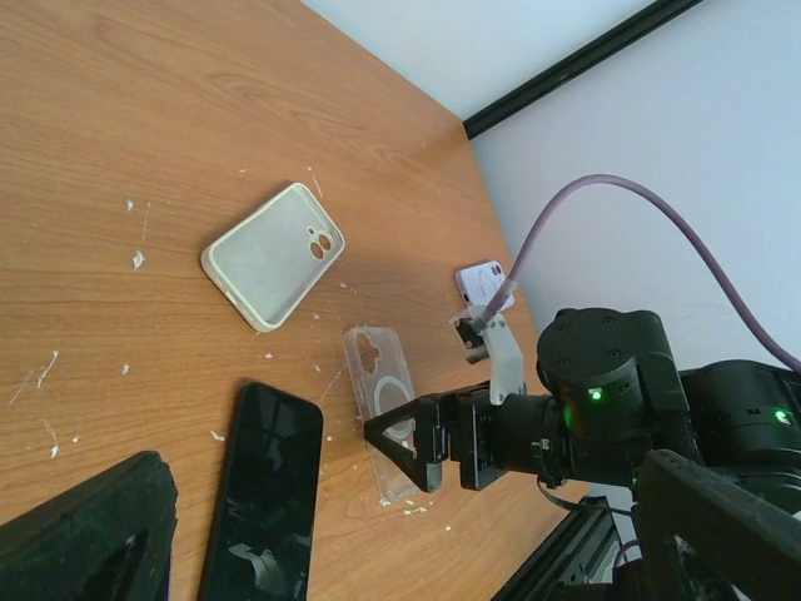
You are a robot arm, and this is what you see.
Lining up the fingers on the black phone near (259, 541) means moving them 86mm to the left and 183mm down.
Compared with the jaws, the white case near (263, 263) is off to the left.
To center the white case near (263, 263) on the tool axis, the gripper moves 109mm to the left and 62mm down.
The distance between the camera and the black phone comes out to 294mm.
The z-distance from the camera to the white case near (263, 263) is 383mm.
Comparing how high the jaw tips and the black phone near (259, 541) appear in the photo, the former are higher.
